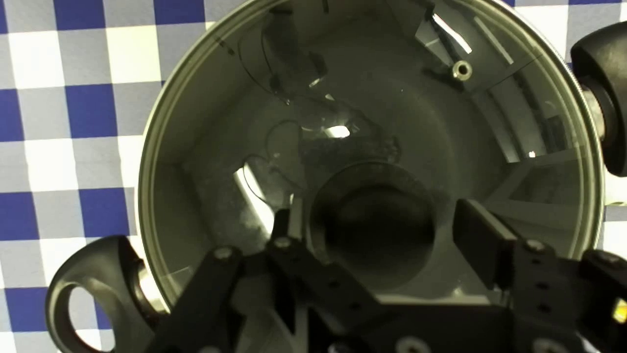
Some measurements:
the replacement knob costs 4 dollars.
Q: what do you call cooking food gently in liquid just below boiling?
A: simmering
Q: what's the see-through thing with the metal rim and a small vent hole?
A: it's a glass lid.
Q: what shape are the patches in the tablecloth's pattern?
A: squares or rectangles
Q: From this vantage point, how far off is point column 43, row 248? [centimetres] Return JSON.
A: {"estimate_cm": 32.1}
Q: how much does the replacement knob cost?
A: it costs 4 dollars.
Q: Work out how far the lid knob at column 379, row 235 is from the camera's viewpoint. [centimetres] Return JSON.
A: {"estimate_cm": 16.0}
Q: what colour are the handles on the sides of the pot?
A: the side handles are black.
